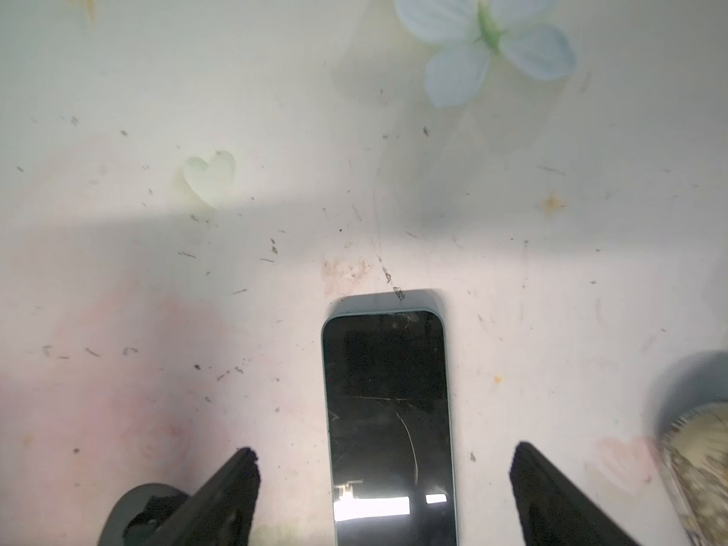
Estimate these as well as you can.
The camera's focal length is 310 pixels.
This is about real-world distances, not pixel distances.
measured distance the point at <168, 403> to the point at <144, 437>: 1 inch.
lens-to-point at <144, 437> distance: 8 inches.
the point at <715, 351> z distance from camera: 7 inches.
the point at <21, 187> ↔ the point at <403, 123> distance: 10 inches.
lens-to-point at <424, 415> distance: 7 inches.
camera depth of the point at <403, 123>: 8 inches.
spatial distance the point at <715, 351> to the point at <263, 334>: 11 inches.
